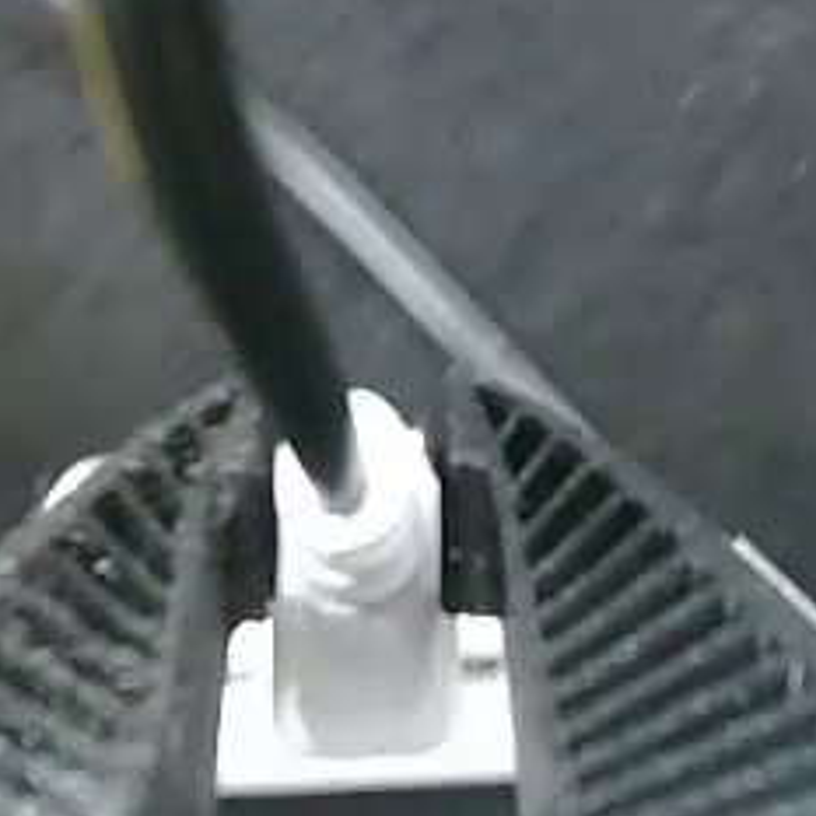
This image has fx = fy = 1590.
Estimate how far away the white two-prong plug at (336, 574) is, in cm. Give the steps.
Actual size ≈ 1.3 cm
Edges: (276, 577), (437, 571)
Apparent size = √((437 - 276)² + (577 - 571)²) = 161 px
Depth = focal length × actual size / apparent size = 1590 × 1.3 / 161 = 12.8 cm
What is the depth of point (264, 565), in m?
0.116
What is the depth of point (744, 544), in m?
0.161
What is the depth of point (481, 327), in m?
0.174
